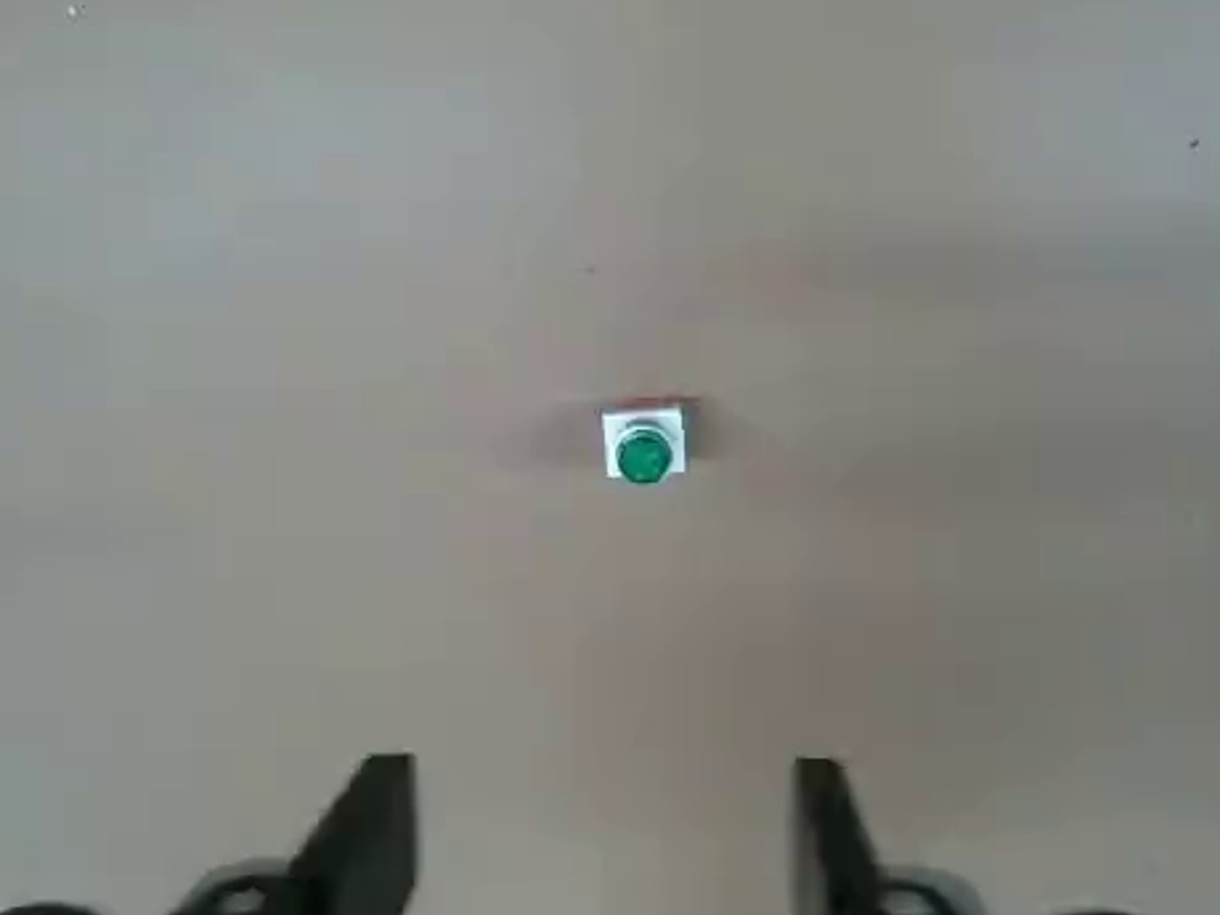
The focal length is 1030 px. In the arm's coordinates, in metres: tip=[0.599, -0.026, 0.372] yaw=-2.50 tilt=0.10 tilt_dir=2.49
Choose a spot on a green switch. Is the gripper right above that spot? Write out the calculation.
Green switch: at (640, 452)
Going straight down, the gripper lands at: (637, 425)
Error right in the picture ≈ 0.002 m
Error up in the picture ≈ -0.010 m
Picture right, in the arm's axes = (cos(yaw), sin(yaw)) = (cos(-2.50), sin(-2.50)) = (-0.801, -0.598)
Picture up, in the arm's axes = (-sin(yaw), cos(yaw)) = (0.598, -0.801)
Move = error right × picture right + error up × picture up = 0.002 × (-0.801, -0.598) + (-0.010) × (0.598, -0.801) = (-0.008, 0.007) m
New position = tip + move = (0.599, -0.026) + (-0.008, 0.007) = (0.591, -0.019) m
Length of the move = √((-0.008)² + 0.007²) = 0.011 m
Lined up (within 0.02 m)? 0.011 < 0.02, so yes
